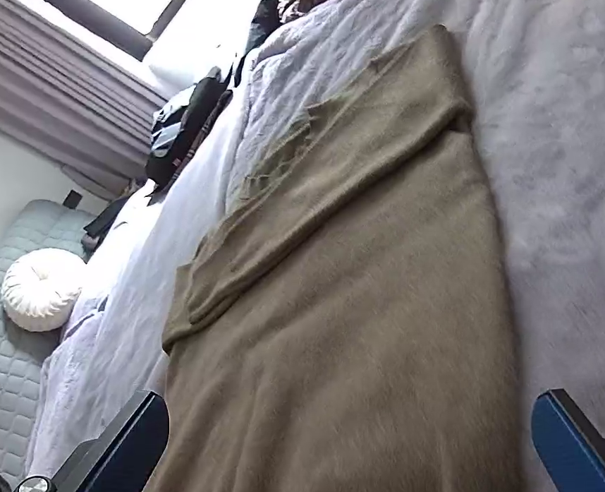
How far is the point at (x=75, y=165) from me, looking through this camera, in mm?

It's about 2306 mm away.

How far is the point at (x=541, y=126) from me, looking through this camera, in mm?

It's about 206 mm away.

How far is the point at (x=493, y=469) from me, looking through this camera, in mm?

It's about 116 mm away.

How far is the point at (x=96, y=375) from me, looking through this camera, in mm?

It's about 735 mm away.

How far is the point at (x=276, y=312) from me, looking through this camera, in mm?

It's about 344 mm away.

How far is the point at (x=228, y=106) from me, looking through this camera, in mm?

It's about 984 mm away.

